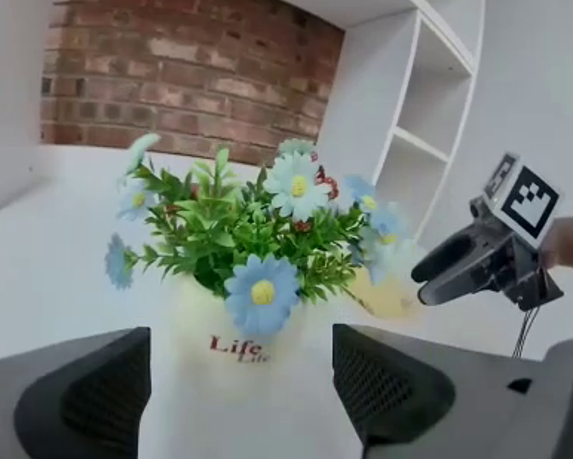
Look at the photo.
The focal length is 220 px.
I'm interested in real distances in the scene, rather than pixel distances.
Measured point to point, pixel column 239, row 376 and pixel column 88, row 159 are 20.4 inches apart.
The distance between the camera and pixel column 365, row 132 comes out to 18.0 inches.
The depth at pixel column 88, row 159 is 14.2 inches.
From where the picture was taken, pixel column 322, row 137 is about 22.8 inches away.
Measured from the camera, pixel column 306, row 83 is 23.0 inches away.
From the viewpoint of this photo, pixel column 416, row 287 is 16.1 inches away.
